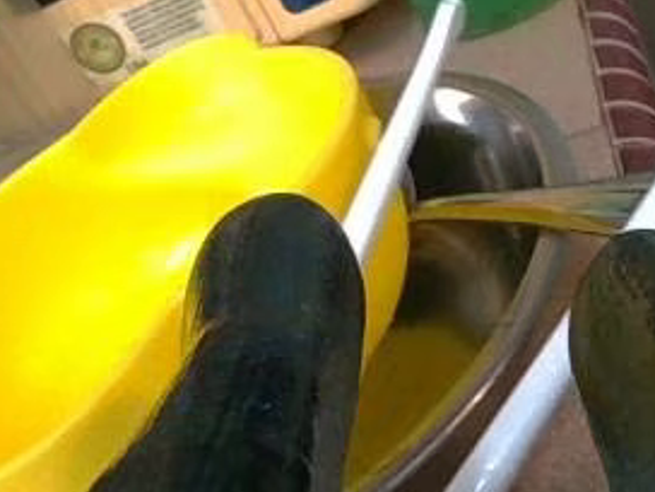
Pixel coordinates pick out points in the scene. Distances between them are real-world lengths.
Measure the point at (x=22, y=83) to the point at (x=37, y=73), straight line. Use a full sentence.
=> The estimated distance from the point at (x=37, y=73) to the point at (x=22, y=83) is 0.7 centimeters.
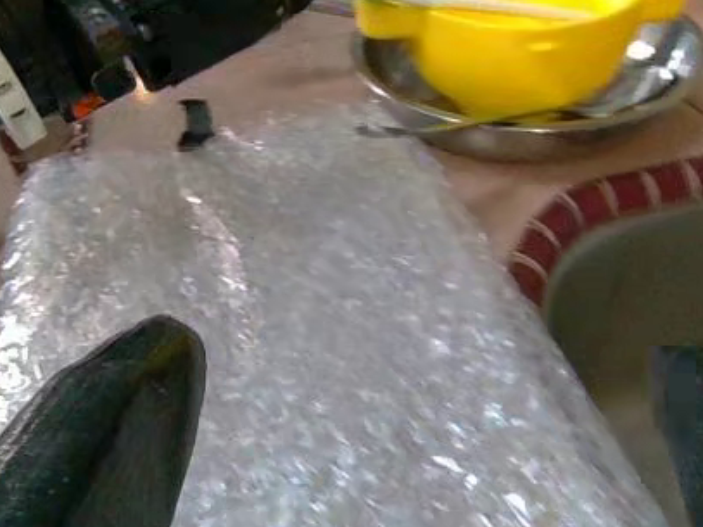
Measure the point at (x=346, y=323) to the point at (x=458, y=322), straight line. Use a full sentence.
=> The estimated distance from the point at (x=458, y=322) to the point at (x=346, y=323) is 3.6 centimeters.
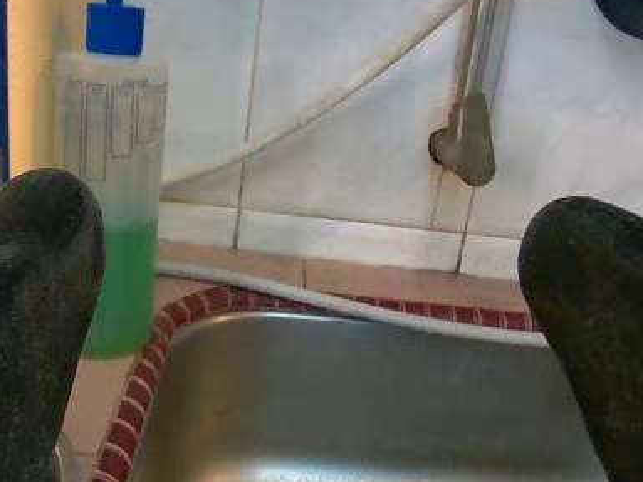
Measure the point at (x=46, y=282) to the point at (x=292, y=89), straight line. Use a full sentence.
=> The estimated distance from the point at (x=292, y=89) to the point at (x=46, y=282) is 46.1 centimeters.
